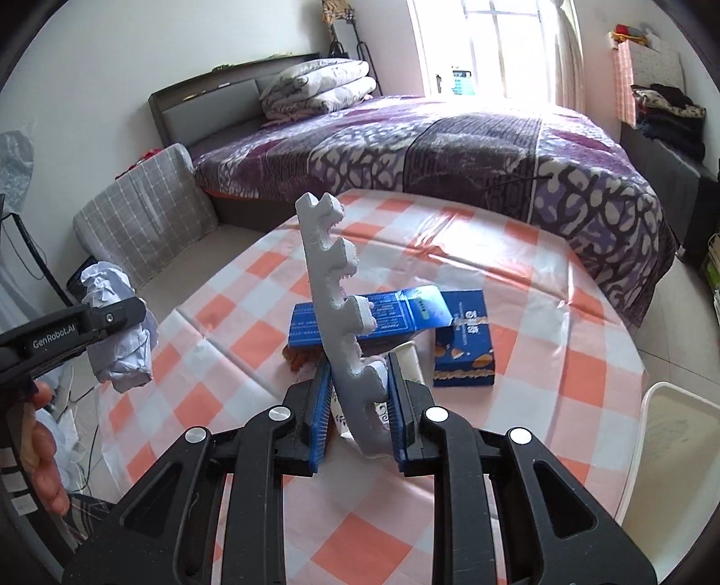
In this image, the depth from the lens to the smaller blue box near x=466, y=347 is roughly 235 millimeters.
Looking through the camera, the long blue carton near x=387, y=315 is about 247 millimeters away.
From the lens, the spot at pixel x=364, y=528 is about 153 millimeters away.
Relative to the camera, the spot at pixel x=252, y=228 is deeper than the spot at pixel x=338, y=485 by 958 millimeters.
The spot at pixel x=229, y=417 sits 241 millimeters from the camera.
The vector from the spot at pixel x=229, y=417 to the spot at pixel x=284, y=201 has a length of 727 millimeters.
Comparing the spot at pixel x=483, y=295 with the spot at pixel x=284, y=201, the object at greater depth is the spot at pixel x=284, y=201.
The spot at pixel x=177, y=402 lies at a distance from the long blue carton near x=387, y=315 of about 266 millimeters.
